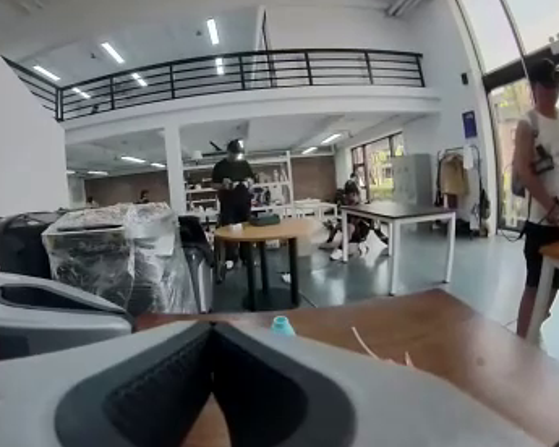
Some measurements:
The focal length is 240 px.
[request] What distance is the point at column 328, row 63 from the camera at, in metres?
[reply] Close to 4.03 meters.
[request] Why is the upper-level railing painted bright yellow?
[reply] It isn't yellow; the railing is black.
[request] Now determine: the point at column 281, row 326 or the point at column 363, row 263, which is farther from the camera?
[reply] The point at column 363, row 263 is the farther one.
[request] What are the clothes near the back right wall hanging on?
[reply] A clothes rack.
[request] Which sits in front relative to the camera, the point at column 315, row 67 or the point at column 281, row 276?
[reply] The point at column 281, row 276 is the nearer one.
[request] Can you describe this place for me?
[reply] It's a bright, high-ceilinged indoor space with white walls, a mezzanine and tall windows. Several people are around the room among tables and shelves, and a bulky item wrapped in clear plastic stands on the left. A brown tabletop and part of a grey-and-black device fill the foreground.
